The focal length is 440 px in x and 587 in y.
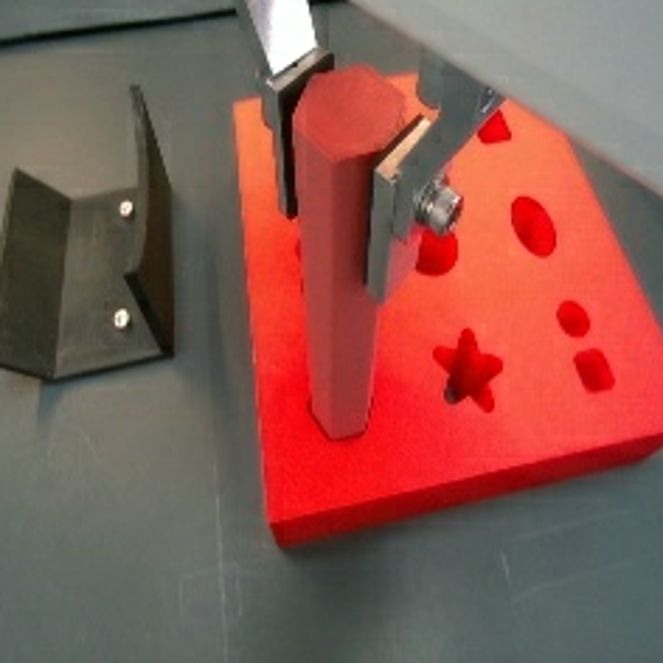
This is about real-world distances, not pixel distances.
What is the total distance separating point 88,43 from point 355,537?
1.404 ft

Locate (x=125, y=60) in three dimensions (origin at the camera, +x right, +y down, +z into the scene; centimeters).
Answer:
(-19.8, -19.5, 41.0)

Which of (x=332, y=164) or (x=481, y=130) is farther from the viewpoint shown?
(x=481, y=130)

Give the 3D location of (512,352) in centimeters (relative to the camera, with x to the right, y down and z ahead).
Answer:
(9.9, 0.9, 24.2)

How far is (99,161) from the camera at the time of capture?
1.179 feet

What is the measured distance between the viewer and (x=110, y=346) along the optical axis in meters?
0.287

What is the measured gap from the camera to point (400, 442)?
0.728ft

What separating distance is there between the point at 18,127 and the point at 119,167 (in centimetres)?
10.4

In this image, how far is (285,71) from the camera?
0.129 m

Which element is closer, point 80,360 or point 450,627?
point 450,627

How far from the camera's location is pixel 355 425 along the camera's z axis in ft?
0.705

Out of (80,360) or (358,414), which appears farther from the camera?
(80,360)

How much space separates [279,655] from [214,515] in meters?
0.067

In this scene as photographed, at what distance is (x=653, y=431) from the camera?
8.94 inches

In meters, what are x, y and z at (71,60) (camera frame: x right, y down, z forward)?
(-0.250, -0.196, 0.409)

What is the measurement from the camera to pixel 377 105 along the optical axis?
4.75 inches

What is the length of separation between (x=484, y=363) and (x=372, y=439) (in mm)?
74

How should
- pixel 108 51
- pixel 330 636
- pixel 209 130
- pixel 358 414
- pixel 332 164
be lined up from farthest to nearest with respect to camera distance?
pixel 108 51, pixel 209 130, pixel 330 636, pixel 358 414, pixel 332 164

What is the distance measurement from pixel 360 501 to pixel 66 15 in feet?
1.479

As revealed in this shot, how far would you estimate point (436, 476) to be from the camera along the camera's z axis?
21.6 centimetres

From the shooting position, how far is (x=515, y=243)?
27.1 cm

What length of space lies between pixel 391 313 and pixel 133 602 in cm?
18.6

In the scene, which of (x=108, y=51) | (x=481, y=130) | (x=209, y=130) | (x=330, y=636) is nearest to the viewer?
(x=330, y=636)
